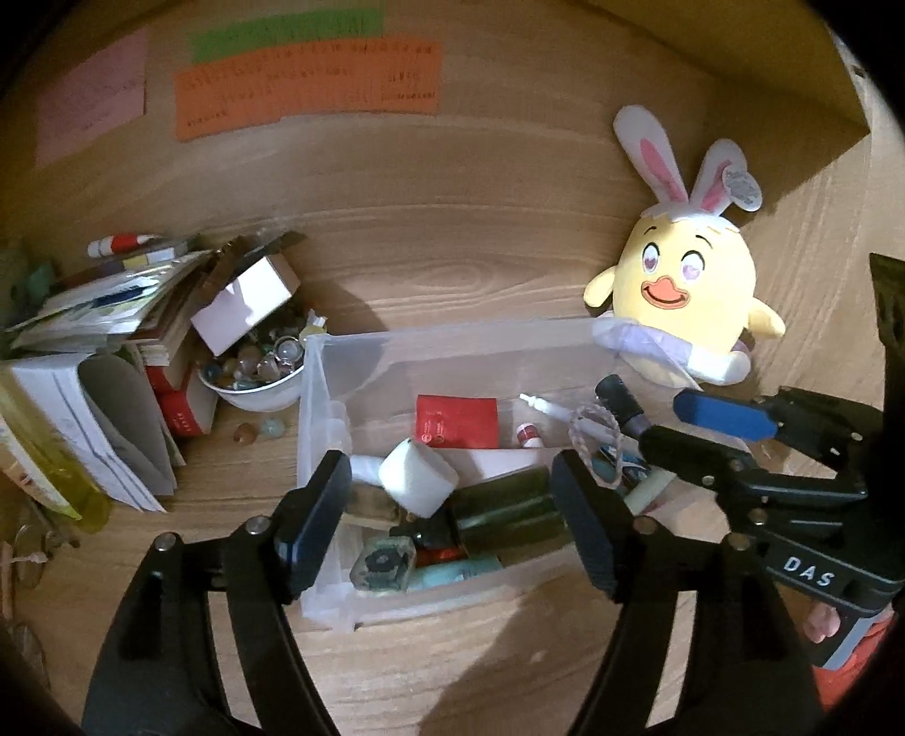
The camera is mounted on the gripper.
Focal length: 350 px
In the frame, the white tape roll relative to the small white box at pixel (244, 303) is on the right.
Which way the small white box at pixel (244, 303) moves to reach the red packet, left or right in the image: right.
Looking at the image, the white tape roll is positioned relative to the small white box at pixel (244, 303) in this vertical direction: down.
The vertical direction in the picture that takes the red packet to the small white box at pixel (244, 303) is up.
